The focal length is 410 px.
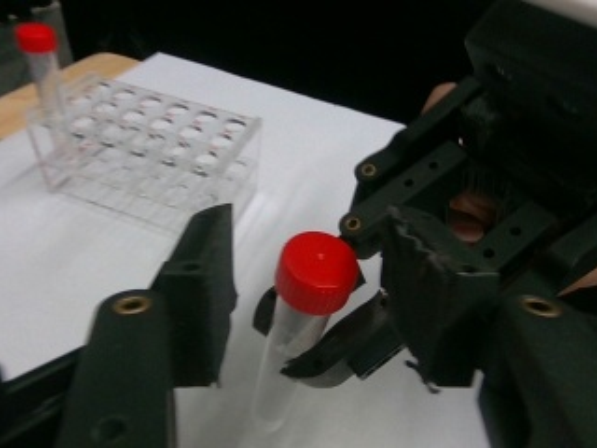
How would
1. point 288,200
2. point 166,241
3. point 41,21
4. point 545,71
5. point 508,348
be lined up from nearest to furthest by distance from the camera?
point 508,348 < point 545,71 < point 166,241 < point 288,200 < point 41,21

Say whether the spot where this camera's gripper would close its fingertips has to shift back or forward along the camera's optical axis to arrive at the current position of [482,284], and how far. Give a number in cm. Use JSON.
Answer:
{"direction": "back", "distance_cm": 4.1}

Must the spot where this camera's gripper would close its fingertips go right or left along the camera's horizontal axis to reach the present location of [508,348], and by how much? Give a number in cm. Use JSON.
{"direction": "right", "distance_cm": 3.2}

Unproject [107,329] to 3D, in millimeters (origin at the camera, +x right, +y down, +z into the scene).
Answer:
(-31, 17, 64)

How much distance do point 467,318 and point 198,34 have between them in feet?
4.42

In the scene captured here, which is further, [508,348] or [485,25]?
[485,25]

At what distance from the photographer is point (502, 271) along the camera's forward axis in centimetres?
12.4

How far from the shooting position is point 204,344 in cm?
8.0

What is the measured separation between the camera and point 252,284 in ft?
0.94

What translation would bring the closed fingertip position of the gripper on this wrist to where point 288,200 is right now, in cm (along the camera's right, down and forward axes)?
(-1.2, -2.8, 24.3)

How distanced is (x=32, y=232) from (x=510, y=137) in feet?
1.02

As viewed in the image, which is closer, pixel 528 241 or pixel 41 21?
pixel 528 241

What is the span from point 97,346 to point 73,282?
0.24 m

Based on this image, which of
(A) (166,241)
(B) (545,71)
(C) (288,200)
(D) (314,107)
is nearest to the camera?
(B) (545,71)

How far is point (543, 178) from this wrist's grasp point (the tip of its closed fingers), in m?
0.08

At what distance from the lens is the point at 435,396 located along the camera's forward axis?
247mm

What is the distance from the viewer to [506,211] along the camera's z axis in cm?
14.9

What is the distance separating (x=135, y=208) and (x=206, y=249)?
0.851 ft

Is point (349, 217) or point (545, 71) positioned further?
point (349, 217)

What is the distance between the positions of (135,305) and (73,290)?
226mm

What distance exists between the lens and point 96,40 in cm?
131.0

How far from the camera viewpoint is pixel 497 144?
139 millimetres

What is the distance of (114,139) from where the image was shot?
0.27 m

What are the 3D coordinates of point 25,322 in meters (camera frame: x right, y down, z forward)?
(-0.170, 0.061, 0.239)

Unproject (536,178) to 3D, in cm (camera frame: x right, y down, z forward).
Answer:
(7.3, -1.4, 13.0)

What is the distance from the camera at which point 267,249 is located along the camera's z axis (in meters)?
0.31
